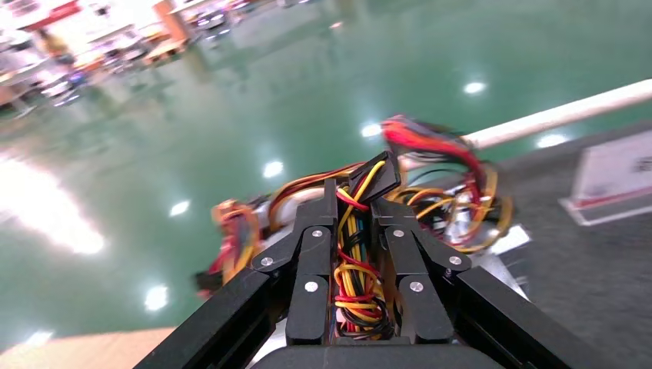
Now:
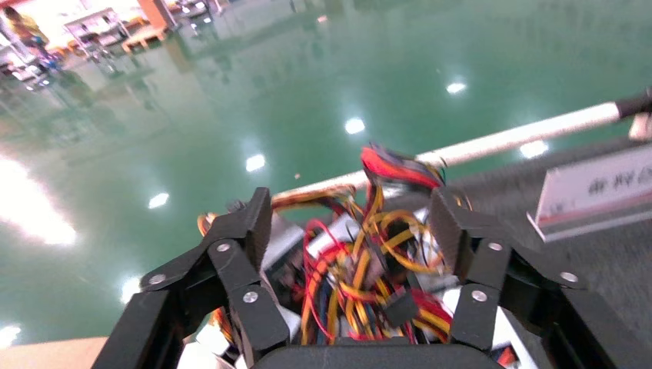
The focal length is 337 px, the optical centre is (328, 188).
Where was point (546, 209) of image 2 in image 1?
[587, 192]
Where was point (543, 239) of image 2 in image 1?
[586, 224]
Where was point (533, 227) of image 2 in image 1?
[571, 212]
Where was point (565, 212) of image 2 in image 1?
[609, 194]
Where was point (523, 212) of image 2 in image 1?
[557, 198]
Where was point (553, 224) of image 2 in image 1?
[596, 207]
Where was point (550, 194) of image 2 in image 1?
[588, 174]
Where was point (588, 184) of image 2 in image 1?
[631, 162]
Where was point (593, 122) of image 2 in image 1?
[633, 98]
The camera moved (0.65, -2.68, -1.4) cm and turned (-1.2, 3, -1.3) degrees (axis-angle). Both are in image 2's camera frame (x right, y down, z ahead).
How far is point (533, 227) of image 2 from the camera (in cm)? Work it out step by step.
Same point in image 1: (571, 212)
Lens distortion: small
With the camera's turn undone = (571, 212) rotated by (1.2, -3, 1.3) degrees = (544, 209)
Parallax in y = 209 - 227 = -18 px
Pixels from centre = 209 - 188 = 21 px
Depth = (focal length * move down - pixels from centre * move ahead) / parallax = (337 * (-2.68) - 21 * (-1.4)) / (-18) = (-903.16 - (-29.4)) / (-18) = -873.76 / (-18) = 48.5 cm
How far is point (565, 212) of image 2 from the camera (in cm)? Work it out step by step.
Same point in image 1: (609, 194)
Lens distortion: small
With the camera's turn undone = (609, 194) rotated by (1.2, -3, 1.3) degrees = (580, 193)
Parallax in y = 193 - 212 = -19 px
Pixels from centre = 193 - 188 = 5 px
Depth = (focal length * move down - pixels from centre * move ahead) / parallax = (337 * (-2.68) - 5 * (-1.4)) / (-19) = (-903.16 - (-7)) / (-19) = -896.16 / (-19) = 47.2 cm
